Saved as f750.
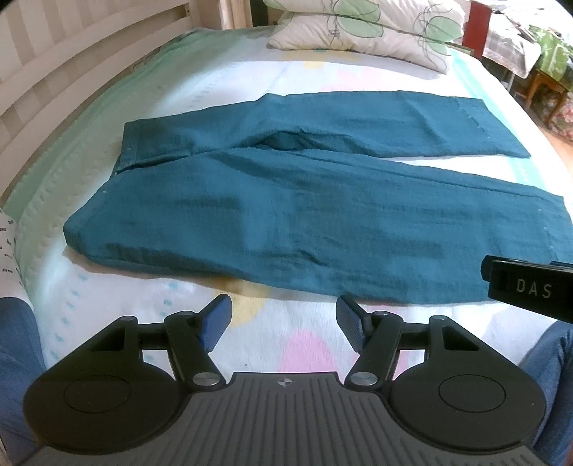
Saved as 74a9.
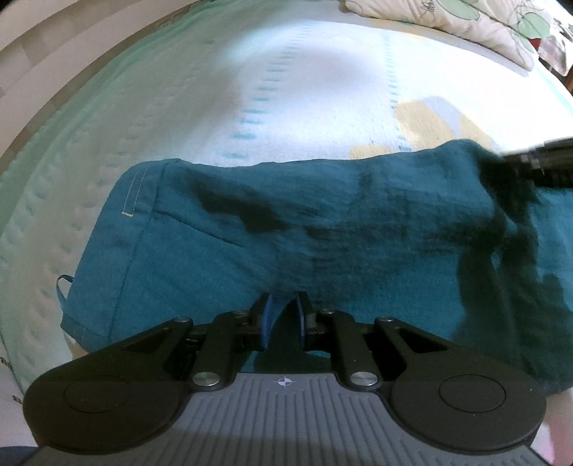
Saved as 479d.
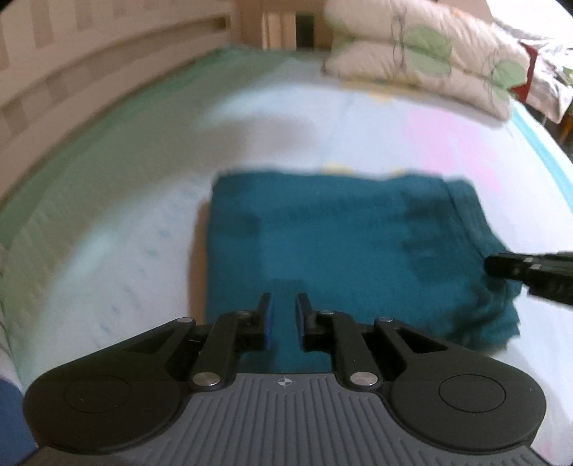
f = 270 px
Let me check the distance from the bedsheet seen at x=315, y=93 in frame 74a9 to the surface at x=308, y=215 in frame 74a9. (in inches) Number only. 6.5
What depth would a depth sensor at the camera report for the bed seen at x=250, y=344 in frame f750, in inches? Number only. 8.4
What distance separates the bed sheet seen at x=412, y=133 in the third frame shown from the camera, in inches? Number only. 16.5
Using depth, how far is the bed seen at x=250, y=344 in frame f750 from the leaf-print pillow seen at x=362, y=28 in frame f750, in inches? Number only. 30.1
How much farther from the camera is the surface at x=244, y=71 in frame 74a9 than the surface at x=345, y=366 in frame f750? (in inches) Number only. 3.7
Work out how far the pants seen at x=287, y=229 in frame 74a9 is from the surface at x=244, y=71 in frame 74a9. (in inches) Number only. 10.0
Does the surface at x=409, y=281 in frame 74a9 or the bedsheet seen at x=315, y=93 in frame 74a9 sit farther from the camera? bedsheet seen at x=315, y=93 in frame 74a9
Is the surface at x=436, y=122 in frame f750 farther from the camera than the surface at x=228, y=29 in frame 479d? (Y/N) N
